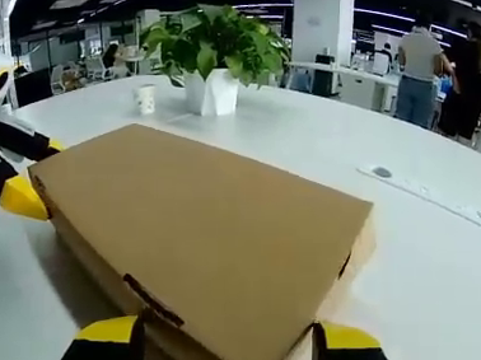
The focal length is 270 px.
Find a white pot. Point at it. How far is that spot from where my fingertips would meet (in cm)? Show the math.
Where the fingertips would meet: pixel (248, 306), depth ≈ 12.8 cm
White pot: pixel (213, 97), depth ≈ 65.4 cm
Forward = object depth - fingertip depth = 65.4 - 12.8 = 52.6 cm
Right of the fingertips ≈ -4.4 cm
Down from the fingertips ≈ -30.9 cm
Total distance = √(forward² + right² + down²) = √(52.6² + (-4.4)² + (-30.9)²) = 61.2 cm
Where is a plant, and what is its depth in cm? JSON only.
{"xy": [201, 40], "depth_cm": 53.6}
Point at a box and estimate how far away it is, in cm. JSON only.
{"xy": [236, 249], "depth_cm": 12.8}
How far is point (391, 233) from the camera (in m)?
0.288
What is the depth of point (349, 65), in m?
4.469
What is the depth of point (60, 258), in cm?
24.6
